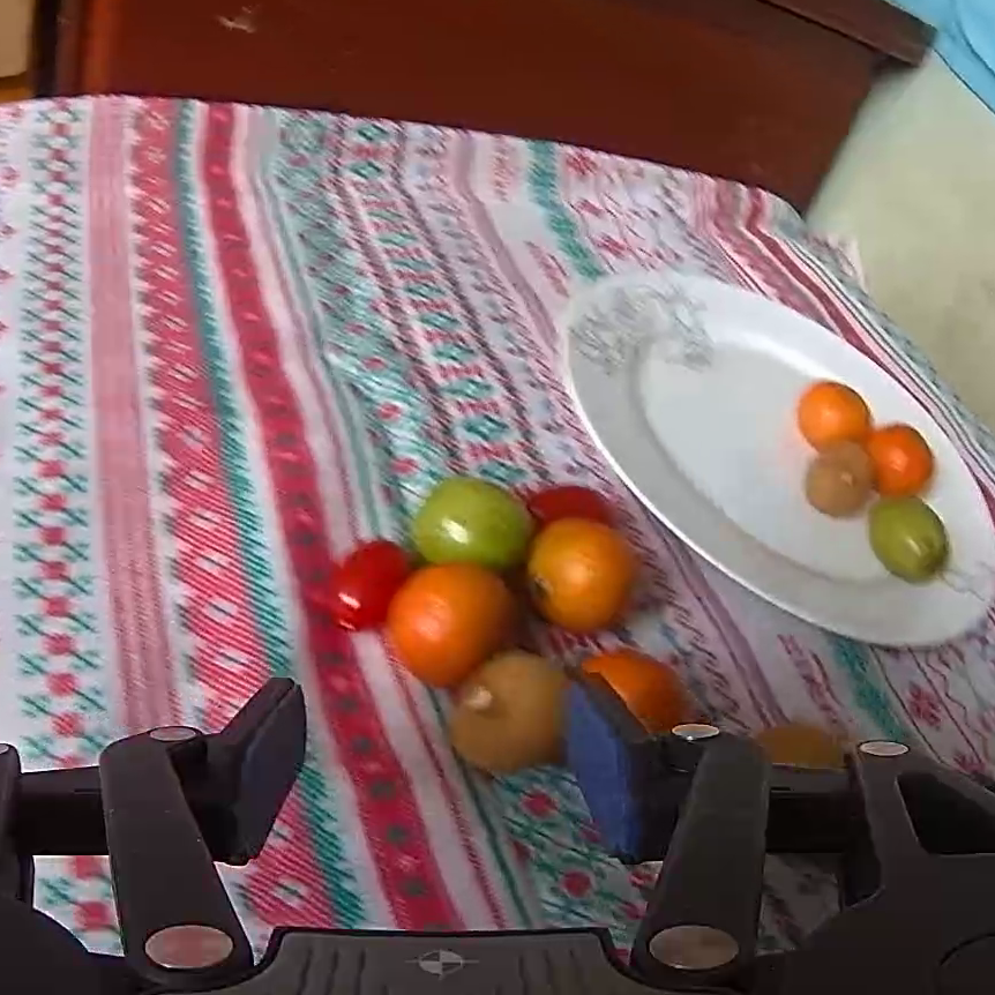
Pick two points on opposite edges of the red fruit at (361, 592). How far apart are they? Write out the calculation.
Physical span ~ 2.6 cm
Edge pixels: (342, 628), (390, 540)
Span in the image = sqrt((390 - 342)**2 + (628 - 540)**2) = 100 px
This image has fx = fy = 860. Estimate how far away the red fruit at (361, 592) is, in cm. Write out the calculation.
Depth = focal length * physical span / span in the image = 860 * 2.6 / 100 = 22.4 cm
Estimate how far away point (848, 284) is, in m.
0.457
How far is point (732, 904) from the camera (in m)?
0.066
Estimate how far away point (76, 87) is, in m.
0.321
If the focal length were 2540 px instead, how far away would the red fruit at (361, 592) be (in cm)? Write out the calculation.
Depth = focal length * physical span / span in the image = 2540 * 2.6 / 100 = 66.0 cm
